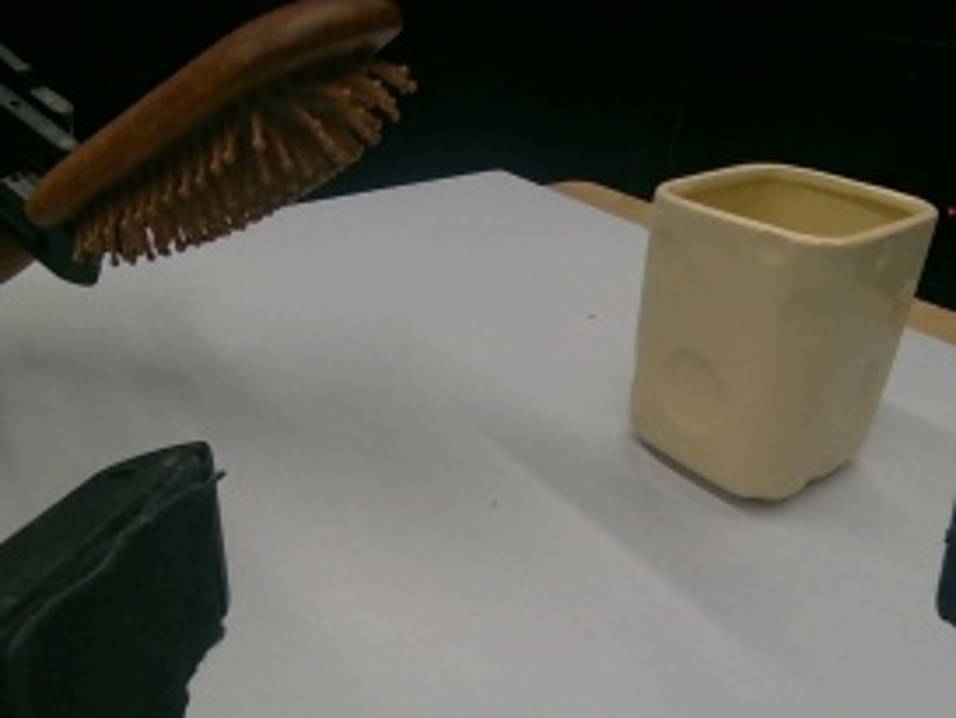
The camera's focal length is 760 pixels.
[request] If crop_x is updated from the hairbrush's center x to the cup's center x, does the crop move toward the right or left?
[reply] right
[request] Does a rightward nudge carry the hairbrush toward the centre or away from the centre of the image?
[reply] toward the centre
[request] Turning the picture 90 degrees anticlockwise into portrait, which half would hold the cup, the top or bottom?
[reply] top
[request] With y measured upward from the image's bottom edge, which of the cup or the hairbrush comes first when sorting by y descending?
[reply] the hairbrush
